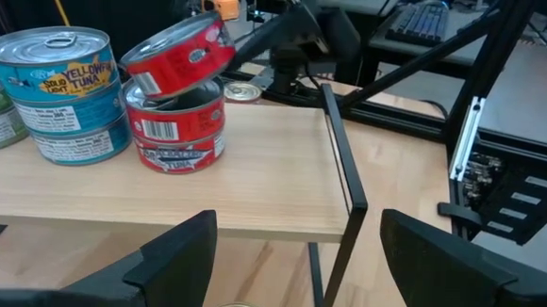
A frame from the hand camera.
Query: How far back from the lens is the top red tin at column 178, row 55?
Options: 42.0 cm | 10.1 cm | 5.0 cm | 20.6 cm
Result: 20.6 cm
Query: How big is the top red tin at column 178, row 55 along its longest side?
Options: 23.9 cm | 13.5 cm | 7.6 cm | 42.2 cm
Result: 7.6 cm
